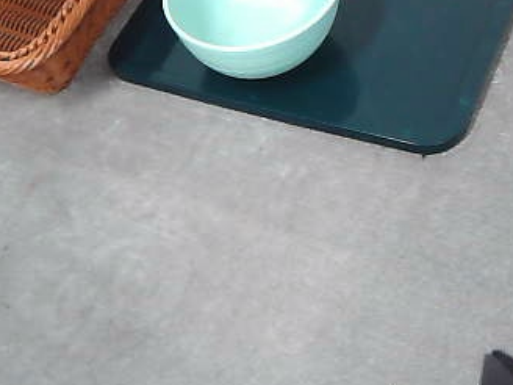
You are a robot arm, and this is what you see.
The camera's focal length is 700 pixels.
[request] Would taping a card over the left half of the image leave the dark rectangular plate seen at (399, 75) mostly uncovered?
[reply] yes
[request] Would the dark rectangular plate seen at (399, 75) get closer to the centre if the camera's view shifted left?
[reply] no
